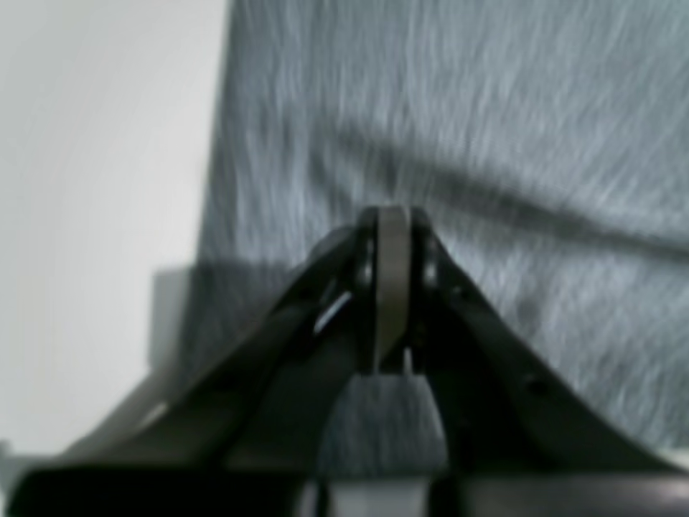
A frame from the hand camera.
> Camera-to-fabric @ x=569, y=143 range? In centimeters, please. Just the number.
15.0
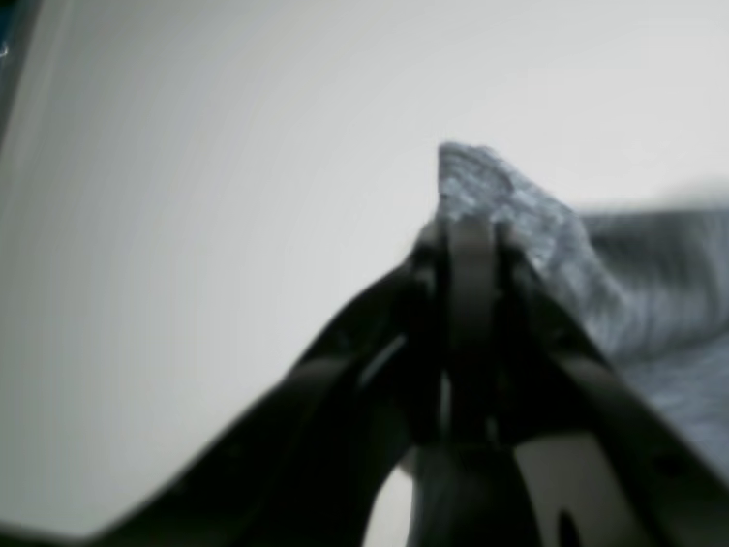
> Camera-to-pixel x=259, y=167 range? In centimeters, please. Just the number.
34.4
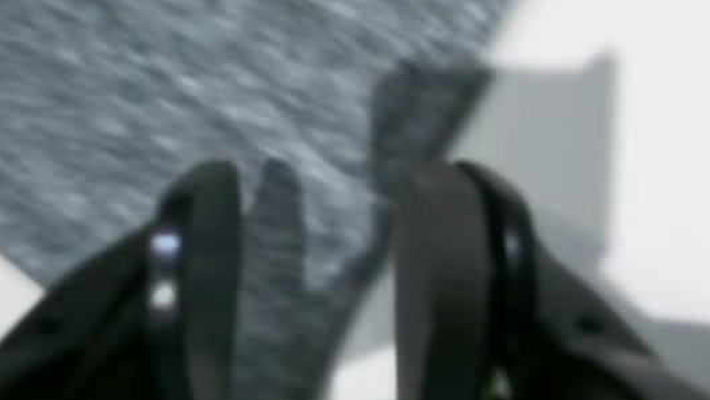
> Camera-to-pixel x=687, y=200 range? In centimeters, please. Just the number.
11.2
